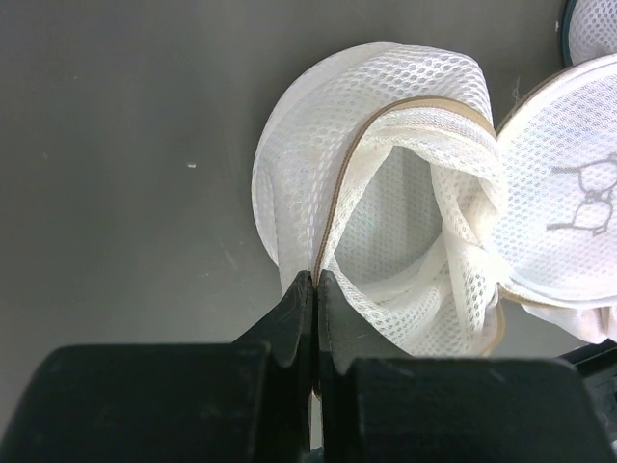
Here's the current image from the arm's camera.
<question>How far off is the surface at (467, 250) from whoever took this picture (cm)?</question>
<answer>The camera is 19.9 cm from the surface at (467, 250).</answer>
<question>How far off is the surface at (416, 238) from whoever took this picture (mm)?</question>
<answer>234 mm, roughly.</answer>
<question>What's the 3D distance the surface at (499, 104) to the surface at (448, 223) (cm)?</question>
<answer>Approximately 12.4 cm.</answer>
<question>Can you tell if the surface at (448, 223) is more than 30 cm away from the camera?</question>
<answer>no</answer>
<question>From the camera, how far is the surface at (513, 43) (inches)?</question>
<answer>10.2 in.</answer>
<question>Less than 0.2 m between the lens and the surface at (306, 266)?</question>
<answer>yes</answer>
